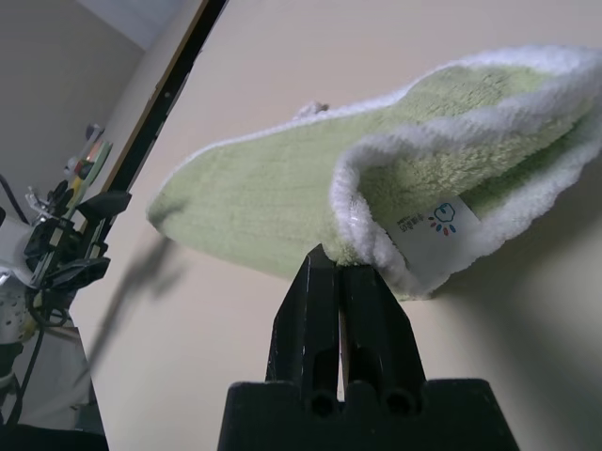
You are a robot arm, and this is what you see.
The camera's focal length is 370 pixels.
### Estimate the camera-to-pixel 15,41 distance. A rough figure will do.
approximately 2004 mm

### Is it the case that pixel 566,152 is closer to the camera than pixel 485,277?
yes

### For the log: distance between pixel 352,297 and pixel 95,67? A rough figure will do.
approximately 2660 mm

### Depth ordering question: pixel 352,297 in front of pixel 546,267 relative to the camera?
yes

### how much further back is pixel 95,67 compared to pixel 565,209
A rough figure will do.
approximately 2090 mm

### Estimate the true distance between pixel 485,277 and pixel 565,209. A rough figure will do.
approximately 40 mm

